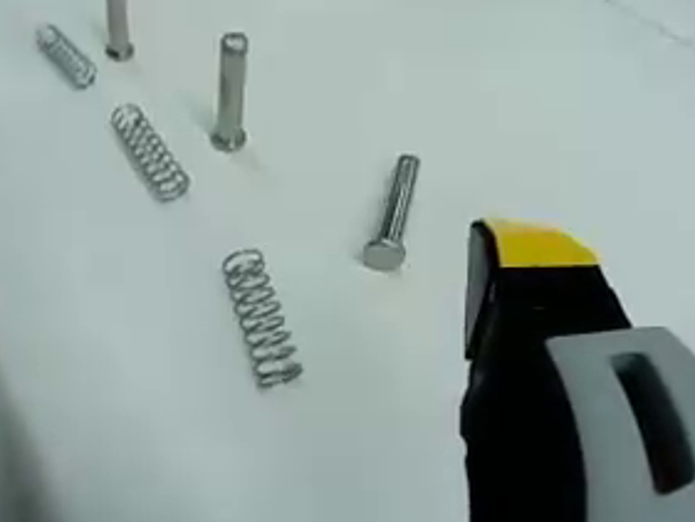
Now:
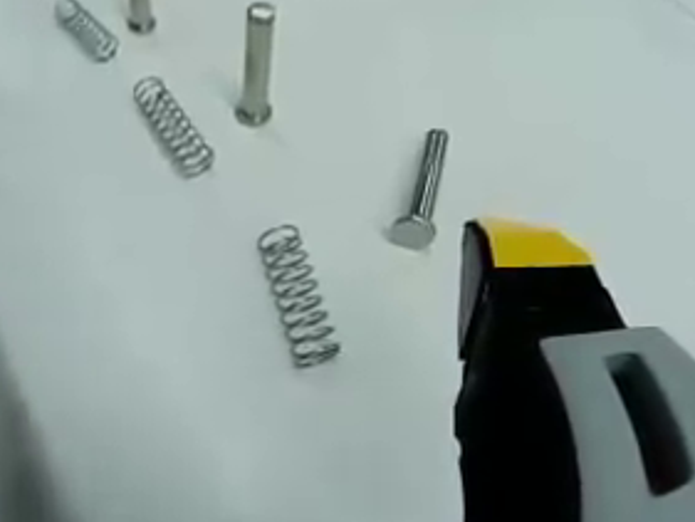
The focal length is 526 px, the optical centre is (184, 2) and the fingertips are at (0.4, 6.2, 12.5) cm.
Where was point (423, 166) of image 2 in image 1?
[393, 190]
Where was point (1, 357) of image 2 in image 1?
out of view
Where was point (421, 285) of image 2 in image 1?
[392, 305]
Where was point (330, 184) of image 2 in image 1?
[303, 208]
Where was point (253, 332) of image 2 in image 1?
[222, 352]
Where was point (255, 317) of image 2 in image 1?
[223, 338]
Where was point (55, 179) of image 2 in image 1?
[36, 201]
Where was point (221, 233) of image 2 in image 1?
[194, 257]
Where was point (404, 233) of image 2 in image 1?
[375, 256]
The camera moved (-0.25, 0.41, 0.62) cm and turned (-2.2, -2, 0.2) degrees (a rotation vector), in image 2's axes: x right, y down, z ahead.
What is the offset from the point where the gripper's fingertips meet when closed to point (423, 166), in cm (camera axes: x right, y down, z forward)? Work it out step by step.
Same point in image 1: (393, 190)
Lens distortion: too large to triangulate
Depth ≈ 19.5 cm
Right of the camera ≈ 9.9 cm
Down from the camera ≈ 6.8 cm
From the fingertips = (right, down, depth) - fingertips = (9.9, 6.8, 19.5) - (0.4, 6.2, 12.5) = (9.5, 0.6, 7.0) cm
Between the fingers? no
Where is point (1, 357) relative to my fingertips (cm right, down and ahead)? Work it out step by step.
Same point in image 1: out of view, so can't triangulate
Depth ≈ 13.6 cm
Right of the camera ≈ -6.0 cm
Down from the camera ≈ 11.7 cm
From the fingertips = (right, down, depth) - fingertips = (-6.0, 11.7, 13.6) - (0.4, 6.2, 12.5) = (-6.4, 5.5, 1.1) cm
Between the fingers? no
